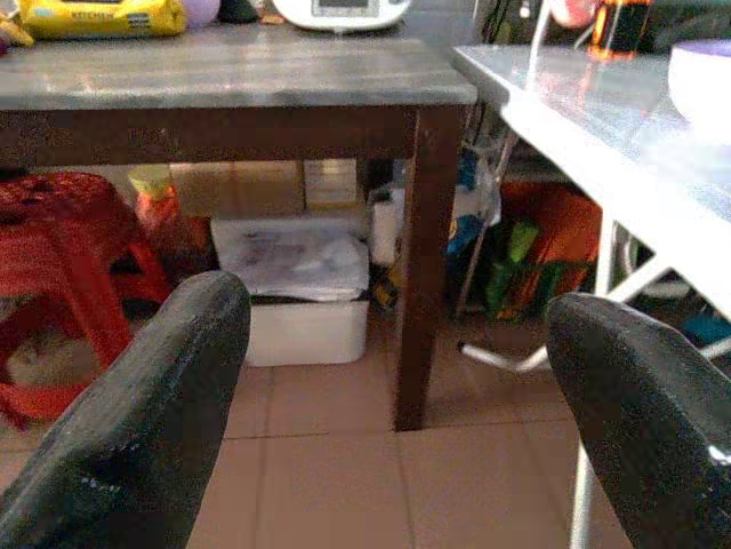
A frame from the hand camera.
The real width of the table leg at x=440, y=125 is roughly 0.06 m.
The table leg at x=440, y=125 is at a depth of 0.58 m.
